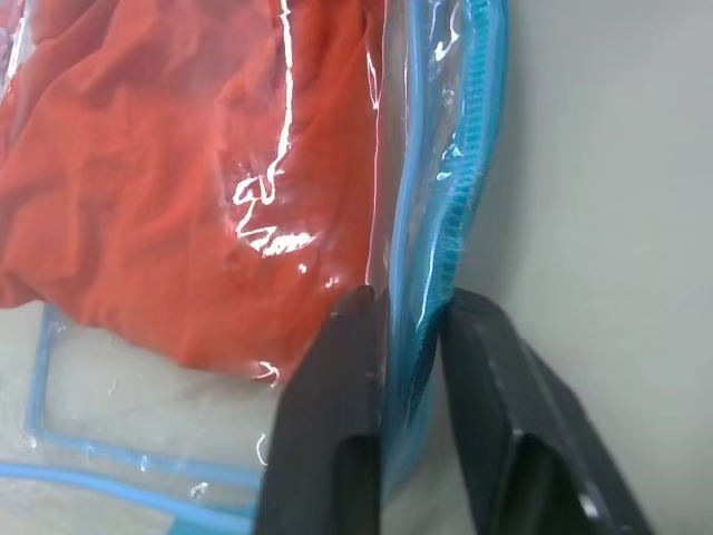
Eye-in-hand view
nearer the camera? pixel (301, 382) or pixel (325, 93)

pixel (301, 382)

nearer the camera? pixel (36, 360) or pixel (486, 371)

pixel (486, 371)

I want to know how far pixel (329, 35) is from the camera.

~0.114 metres

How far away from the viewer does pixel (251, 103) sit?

~0.122 metres

